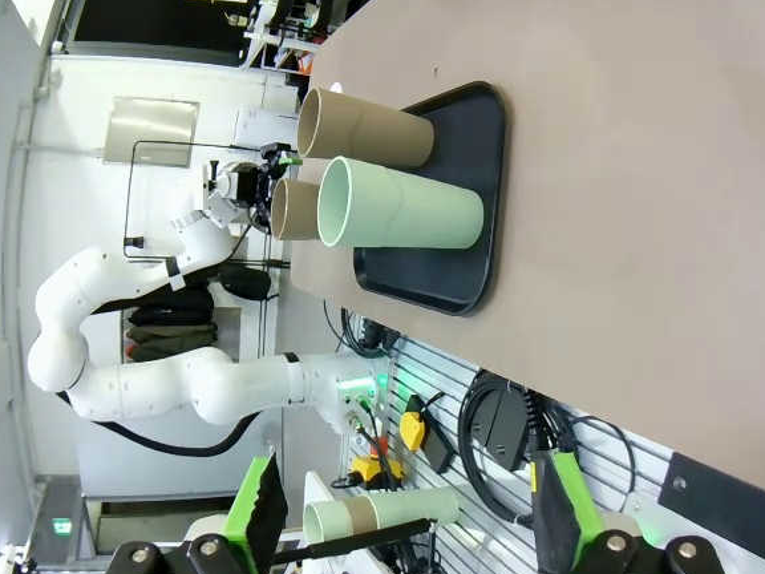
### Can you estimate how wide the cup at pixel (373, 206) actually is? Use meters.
0.072 m.

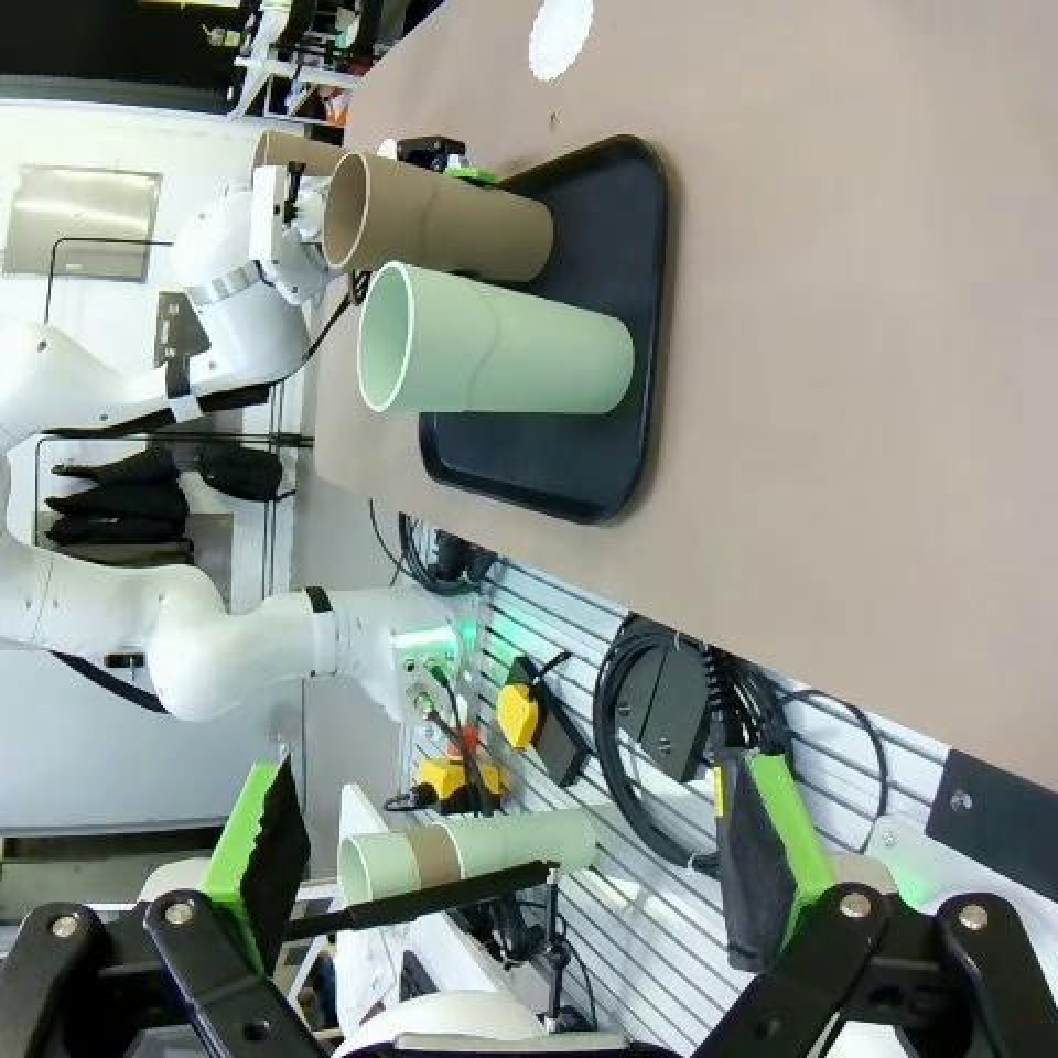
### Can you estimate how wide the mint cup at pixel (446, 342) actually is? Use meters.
0.074 m.

